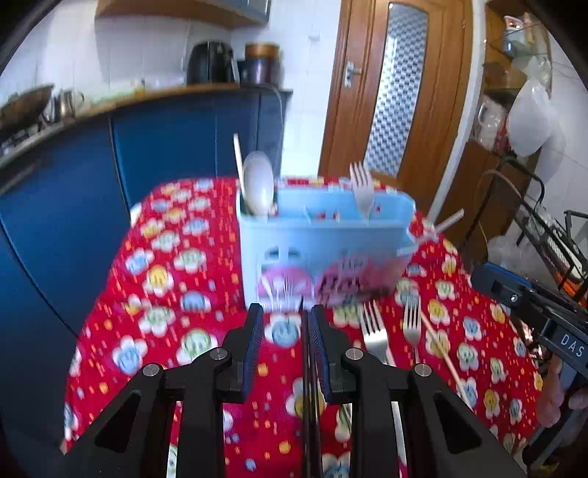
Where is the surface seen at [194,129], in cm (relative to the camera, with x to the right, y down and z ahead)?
(-35.0, -45.5, 70.5)

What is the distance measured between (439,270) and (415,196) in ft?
4.306

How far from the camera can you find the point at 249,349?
8.5 centimetres

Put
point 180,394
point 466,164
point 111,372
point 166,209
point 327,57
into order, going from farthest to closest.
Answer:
point 327,57, point 466,164, point 166,209, point 111,372, point 180,394

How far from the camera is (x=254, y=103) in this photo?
98.7 cm

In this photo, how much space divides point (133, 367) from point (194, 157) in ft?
2.646

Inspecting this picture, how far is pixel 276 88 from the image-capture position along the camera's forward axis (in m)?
1.064

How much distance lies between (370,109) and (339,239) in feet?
4.647

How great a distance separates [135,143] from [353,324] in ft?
2.290

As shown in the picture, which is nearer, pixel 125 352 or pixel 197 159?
pixel 125 352

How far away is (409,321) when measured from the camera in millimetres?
227

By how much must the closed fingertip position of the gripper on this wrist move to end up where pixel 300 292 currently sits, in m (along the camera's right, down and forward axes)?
(0.011, 0.004, 0.087)

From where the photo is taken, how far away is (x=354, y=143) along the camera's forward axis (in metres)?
1.355

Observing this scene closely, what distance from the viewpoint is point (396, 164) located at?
1333mm

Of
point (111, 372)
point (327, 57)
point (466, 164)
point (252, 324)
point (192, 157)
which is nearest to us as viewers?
point (252, 324)

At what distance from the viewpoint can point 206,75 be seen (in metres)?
0.814

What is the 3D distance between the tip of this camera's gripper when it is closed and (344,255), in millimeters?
87

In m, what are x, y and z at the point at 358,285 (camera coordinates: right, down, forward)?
(0.072, 0.035, 0.229)

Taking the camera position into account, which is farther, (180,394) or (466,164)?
(466,164)

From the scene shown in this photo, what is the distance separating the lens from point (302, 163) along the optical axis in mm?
1584

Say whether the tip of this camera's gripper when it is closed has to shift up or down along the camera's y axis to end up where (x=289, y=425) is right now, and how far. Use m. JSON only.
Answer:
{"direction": "down", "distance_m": 0.105}

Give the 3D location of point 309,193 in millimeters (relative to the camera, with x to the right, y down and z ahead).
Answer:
(20, -59, 221)

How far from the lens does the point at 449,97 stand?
896 mm

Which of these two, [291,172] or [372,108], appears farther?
[291,172]

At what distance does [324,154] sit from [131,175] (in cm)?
126.9

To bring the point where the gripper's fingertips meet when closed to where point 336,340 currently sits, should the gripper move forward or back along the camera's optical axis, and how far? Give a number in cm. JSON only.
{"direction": "back", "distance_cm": 4.1}

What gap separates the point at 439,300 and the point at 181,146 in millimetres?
847
